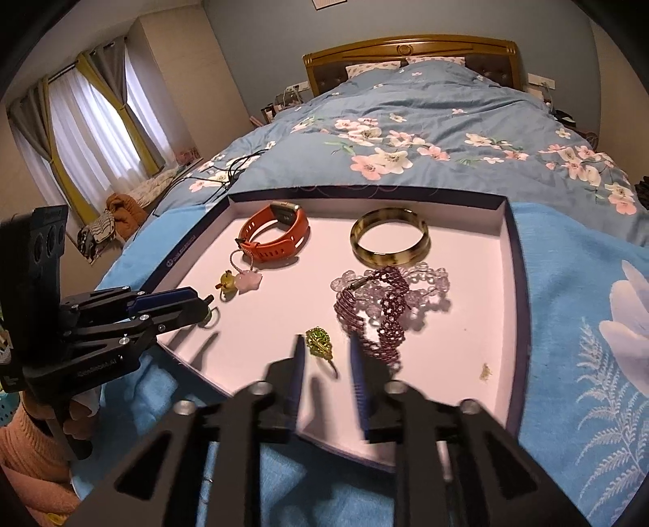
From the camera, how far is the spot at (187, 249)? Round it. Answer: around 0.24m
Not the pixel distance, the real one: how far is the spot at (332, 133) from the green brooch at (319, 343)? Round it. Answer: around 0.59m
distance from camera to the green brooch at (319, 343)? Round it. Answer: around 0.14m
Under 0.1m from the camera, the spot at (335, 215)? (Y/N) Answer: N
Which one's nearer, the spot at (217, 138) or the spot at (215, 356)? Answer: the spot at (215, 356)
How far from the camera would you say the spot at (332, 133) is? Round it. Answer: around 0.56m
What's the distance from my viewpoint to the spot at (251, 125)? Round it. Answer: around 2.41m
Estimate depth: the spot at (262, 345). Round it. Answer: around 0.16m
